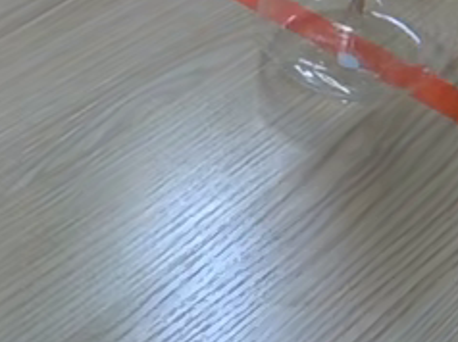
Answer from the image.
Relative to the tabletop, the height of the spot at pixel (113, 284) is zero centimetres.
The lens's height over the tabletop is twenty-four centimetres.
